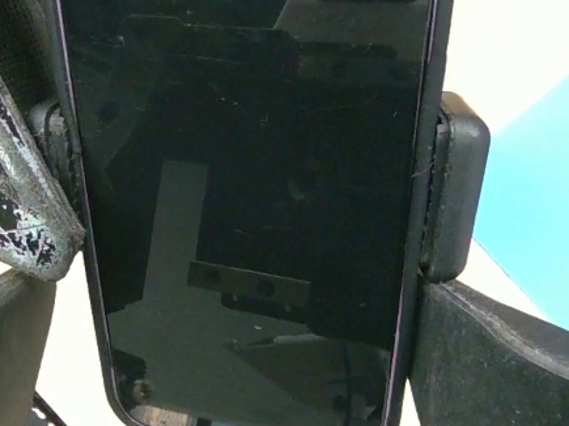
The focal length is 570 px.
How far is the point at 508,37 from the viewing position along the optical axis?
1.222ft

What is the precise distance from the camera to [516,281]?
1.109 ft

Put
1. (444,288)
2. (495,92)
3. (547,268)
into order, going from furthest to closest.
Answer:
(495,92)
(547,268)
(444,288)

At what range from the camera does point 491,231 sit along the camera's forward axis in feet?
1.128

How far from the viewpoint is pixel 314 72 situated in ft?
0.333

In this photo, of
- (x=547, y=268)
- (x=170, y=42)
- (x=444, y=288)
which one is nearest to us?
(x=170, y=42)

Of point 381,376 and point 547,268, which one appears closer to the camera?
point 381,376

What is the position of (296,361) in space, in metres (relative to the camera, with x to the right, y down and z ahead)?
(0.002, 0.034, 0.131)

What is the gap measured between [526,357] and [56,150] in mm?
92

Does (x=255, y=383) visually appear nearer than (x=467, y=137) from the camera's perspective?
No

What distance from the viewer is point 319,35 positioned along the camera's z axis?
99 millimetres

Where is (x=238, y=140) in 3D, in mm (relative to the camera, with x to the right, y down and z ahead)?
(-9, -14, 108)

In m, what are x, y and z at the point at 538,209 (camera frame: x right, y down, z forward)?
(0.146, -0.002, 0.346)

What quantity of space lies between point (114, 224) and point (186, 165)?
21 millimetres

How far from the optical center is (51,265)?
0.372 feet

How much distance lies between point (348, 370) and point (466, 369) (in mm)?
30

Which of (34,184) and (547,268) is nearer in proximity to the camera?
(34,184)

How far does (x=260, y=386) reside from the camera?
134 mm

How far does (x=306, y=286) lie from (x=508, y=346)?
0.042m

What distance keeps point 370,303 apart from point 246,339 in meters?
0.029

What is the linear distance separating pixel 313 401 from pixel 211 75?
0.079m

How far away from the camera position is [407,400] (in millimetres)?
323

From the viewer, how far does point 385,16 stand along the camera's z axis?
97 millimetres
